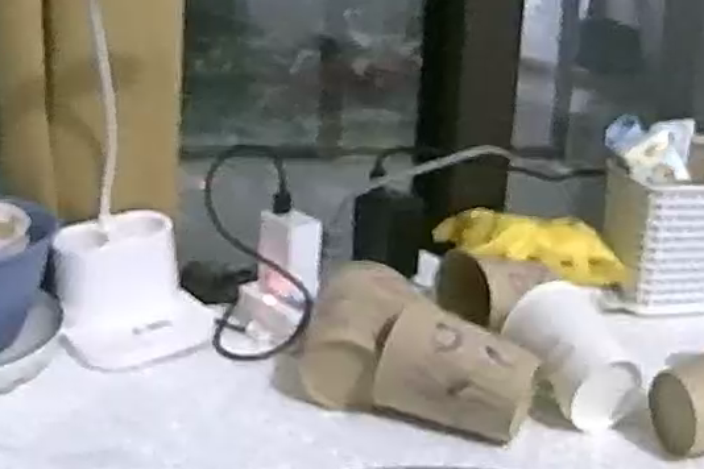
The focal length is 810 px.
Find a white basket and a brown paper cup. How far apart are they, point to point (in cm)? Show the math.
White basket: at (669, 235), depth ≈ 62.3 cm
Brown paper cup: at (450, 372), depth ≈ 45.5 cm
Offset across the image ≈ 23.2 cm
Depth offset = 62.3 - 45.5 = 16.8 cm
Total distance = sqrt(offset across the image^2 + depth offset^2) = sqrt(23.2^2 + 16.8^2) = 28.6 cm
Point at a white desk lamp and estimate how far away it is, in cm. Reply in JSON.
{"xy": [127, 312], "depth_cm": 56.3}
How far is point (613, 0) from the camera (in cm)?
77.0
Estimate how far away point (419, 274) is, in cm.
64.9
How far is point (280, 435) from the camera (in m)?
0.467
